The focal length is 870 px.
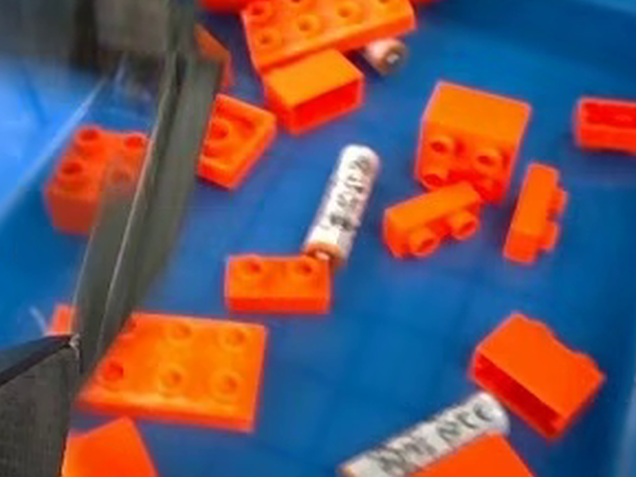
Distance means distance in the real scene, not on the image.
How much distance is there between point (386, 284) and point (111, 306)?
0.102m

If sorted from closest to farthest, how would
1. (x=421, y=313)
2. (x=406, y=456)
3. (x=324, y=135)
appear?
(x=406, y=456)
(x=421, y=313)
(x=324, y=135)

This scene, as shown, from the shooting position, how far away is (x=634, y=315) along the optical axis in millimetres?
257

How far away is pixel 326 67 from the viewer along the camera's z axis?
0.305m

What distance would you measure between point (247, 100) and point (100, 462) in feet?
0.486

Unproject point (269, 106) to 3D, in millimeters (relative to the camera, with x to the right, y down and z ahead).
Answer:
(-17, -45, 306)

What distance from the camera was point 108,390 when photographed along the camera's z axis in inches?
8.87

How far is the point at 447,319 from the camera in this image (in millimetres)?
256

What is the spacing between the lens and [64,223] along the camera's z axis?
0.882 feet

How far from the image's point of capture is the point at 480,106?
275mm

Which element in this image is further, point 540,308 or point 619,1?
point 619,1

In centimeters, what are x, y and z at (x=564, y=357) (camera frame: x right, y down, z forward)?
(6.6, 3.2, 23.4)

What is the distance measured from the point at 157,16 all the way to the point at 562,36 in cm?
21.5

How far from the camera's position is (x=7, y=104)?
270 millimetres

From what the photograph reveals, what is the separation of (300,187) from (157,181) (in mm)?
110

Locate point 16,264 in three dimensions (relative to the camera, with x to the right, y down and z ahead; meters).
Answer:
(-0.092, 0.008, 0.262)

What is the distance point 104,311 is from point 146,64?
52mm

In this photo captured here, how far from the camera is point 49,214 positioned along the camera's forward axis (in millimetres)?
268

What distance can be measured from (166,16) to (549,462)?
0.147 meters

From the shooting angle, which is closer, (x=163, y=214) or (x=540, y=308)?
(x=163, y=214)

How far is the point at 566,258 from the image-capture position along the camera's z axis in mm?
270

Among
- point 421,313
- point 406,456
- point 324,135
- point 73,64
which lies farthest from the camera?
point 324,135

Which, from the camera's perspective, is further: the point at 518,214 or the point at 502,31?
the point at 502,31
